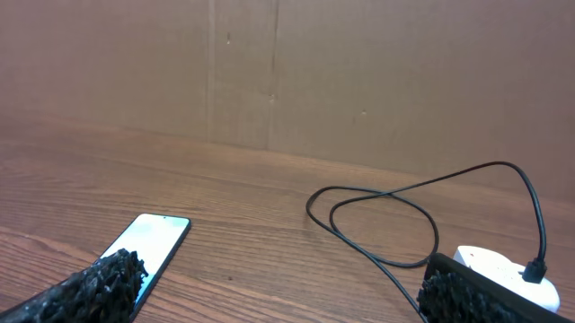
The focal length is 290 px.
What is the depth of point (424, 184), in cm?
56.6
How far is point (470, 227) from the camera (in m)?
0.45
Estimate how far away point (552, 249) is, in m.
0.41
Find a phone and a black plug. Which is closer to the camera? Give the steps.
Phone: pixel (153, 237), depth ≈ 36.2 cm
Black plug: pixel (535, 268), depth ≈ 26.7 cm
Compare the depths: 26.7 < 36.2
Answer: black plug
